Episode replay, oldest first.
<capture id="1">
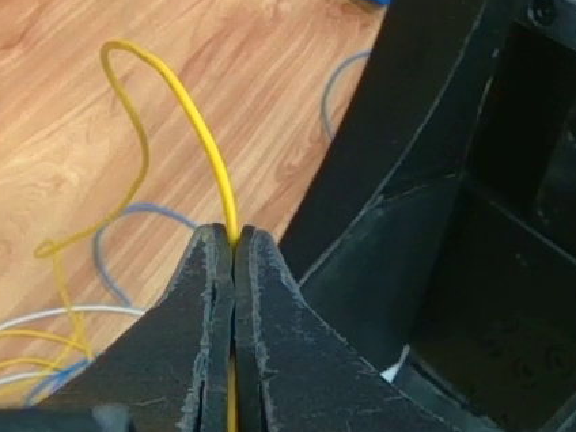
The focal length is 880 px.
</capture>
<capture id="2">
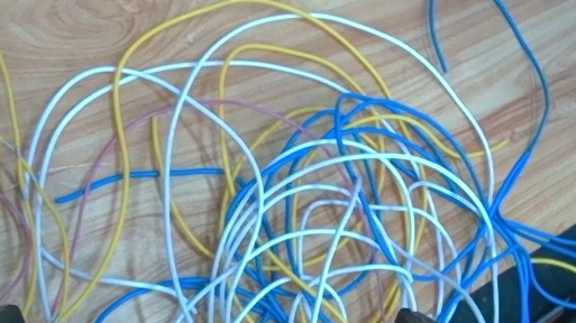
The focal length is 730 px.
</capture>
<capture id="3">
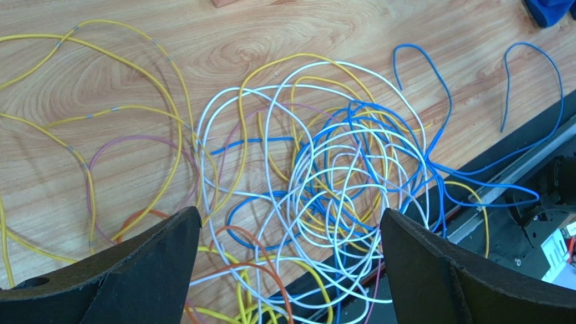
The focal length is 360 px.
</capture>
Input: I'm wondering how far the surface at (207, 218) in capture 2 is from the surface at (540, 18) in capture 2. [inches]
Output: roughly 8.8 in
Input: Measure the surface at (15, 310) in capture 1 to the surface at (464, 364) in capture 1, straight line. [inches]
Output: roughly 12.5 in
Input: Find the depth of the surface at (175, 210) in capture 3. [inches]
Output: roughly 9.1 in
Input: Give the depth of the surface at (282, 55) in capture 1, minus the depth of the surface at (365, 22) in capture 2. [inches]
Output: 9.8 in
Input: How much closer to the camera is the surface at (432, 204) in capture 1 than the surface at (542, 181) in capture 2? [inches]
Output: 7.5 in
